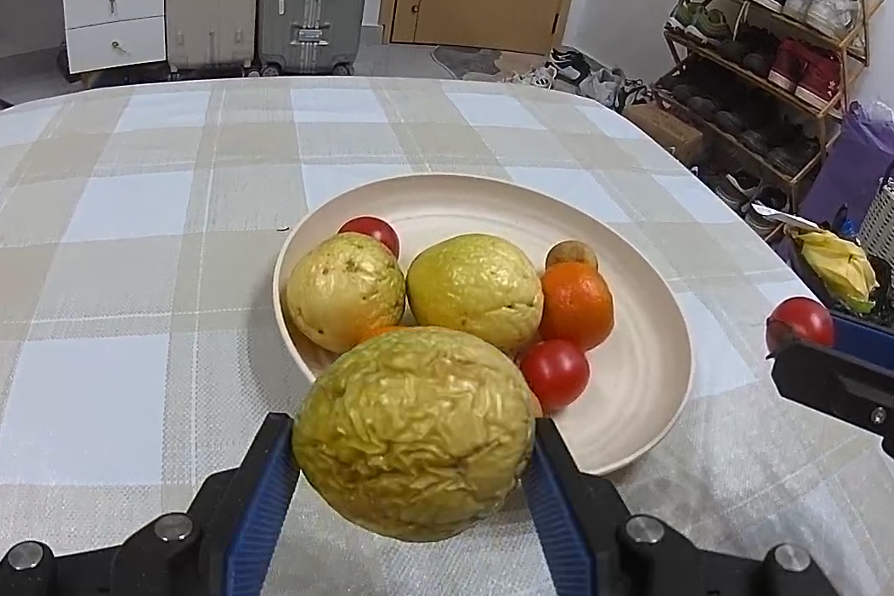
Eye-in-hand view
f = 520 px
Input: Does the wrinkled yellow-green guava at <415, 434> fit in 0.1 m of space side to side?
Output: yes
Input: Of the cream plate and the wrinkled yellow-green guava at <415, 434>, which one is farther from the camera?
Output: cream plate
